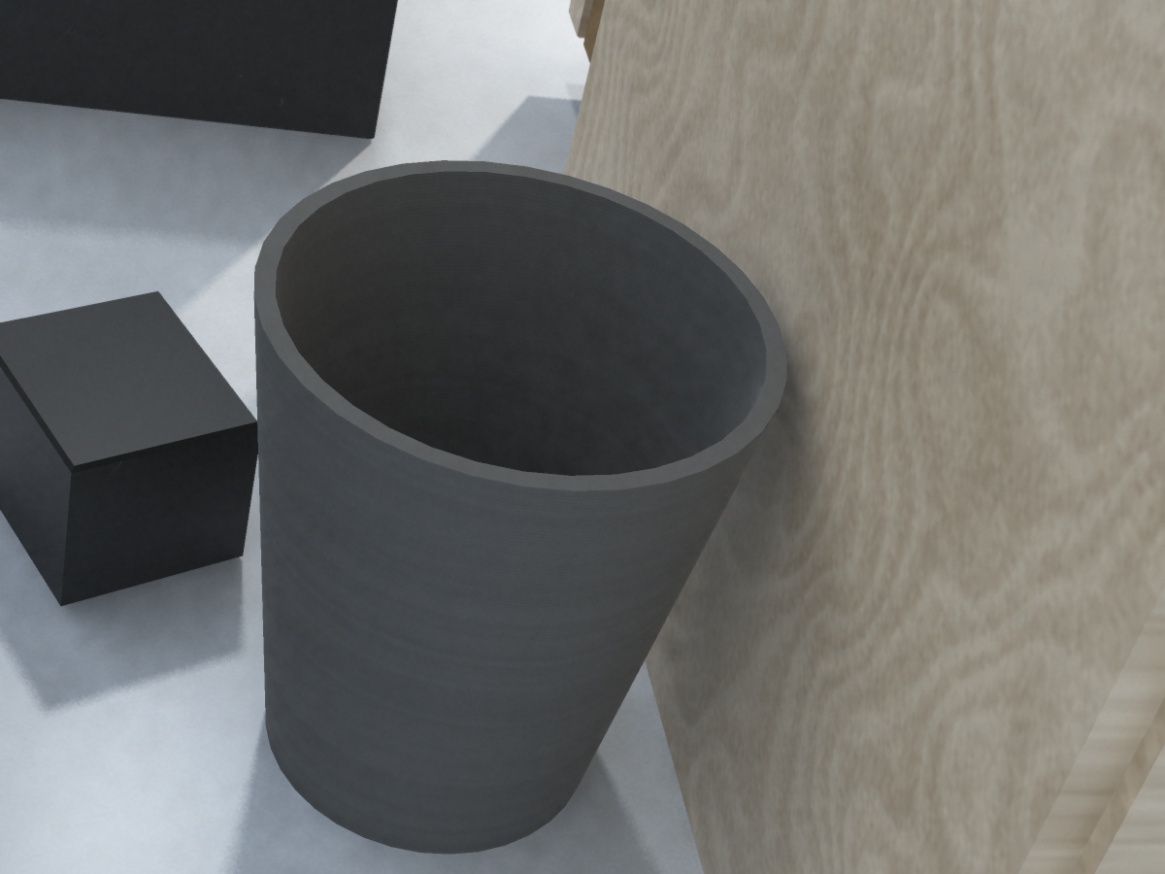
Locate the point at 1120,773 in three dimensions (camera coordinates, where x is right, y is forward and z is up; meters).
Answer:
(0.059, 0.240, -0.037)

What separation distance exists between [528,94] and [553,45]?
0.090 feet

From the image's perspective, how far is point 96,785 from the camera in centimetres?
34.3

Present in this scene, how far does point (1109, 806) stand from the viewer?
24.3 centimetres

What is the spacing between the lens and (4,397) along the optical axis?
0.369m

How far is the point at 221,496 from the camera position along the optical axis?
0.375m

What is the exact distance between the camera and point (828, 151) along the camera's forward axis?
1.032 feet

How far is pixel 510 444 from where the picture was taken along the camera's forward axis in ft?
1.196

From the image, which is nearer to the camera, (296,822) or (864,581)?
(864,581)

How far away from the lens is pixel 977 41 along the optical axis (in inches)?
10.58

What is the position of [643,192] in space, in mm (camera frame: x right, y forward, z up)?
(11, 402, 45)

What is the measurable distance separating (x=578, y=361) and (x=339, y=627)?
0.215ft

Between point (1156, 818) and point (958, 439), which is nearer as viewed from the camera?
point (1156, 818)

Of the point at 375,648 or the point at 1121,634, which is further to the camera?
the point at 375,648

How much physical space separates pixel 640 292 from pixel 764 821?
0.084 meters

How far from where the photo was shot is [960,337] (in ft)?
0.885

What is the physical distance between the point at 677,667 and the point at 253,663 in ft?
0.234

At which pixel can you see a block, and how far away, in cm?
(120, 448), 35.7 cm
